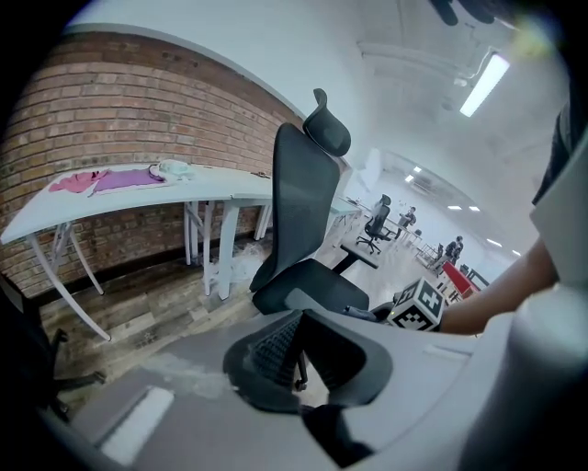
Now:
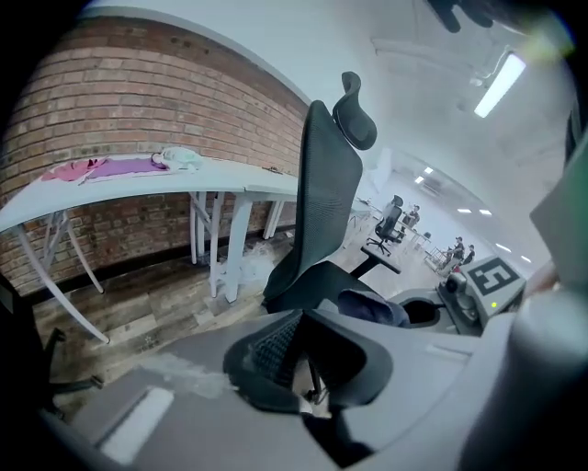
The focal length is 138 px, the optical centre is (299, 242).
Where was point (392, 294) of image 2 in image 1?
[382, 291]
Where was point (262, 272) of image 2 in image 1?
[252, 271]
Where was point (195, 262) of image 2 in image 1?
[189, 263]
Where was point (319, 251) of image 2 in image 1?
[296, 251]
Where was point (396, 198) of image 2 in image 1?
[384, 197]
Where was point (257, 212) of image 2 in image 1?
[247, 215]
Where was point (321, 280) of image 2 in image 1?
[304, 277]
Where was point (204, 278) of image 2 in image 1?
[198, 278]
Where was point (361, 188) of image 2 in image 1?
[350, 188]
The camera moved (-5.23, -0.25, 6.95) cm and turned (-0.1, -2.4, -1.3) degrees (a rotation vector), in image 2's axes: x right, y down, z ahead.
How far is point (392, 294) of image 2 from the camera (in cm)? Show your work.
Same point in image 1: (382, 291)
Lens distortion: too large to triangulate
Estimated depth ≈ 158.9 cm
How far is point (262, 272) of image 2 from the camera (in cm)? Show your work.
Same point in image 1: (252, 271)
Lens distortion: small
Without the rotation = (252, 271) rotated by (0.1, 2.4, 1.3) degrees = (258, 269)
Shift in x = 258 − 262 = -4 px, too small to triangulate
Estimated depth ≈ 105.2 cm
